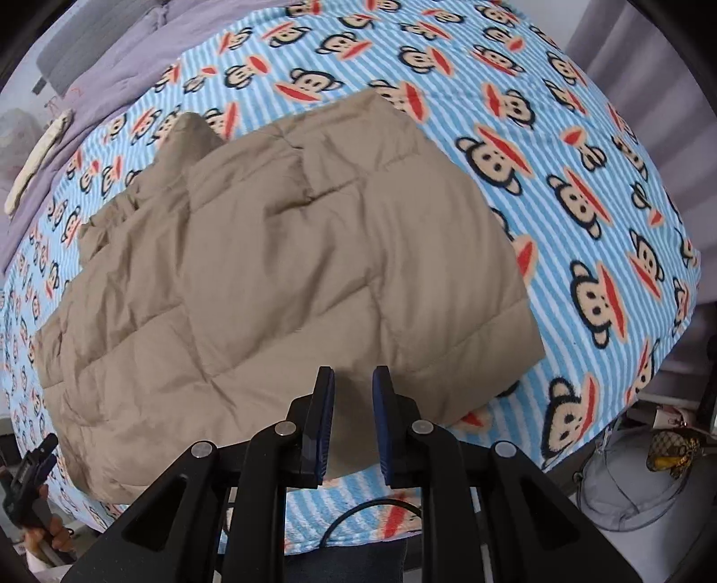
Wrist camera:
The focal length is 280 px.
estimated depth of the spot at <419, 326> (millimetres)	140
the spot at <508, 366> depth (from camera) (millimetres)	143
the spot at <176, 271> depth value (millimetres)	164
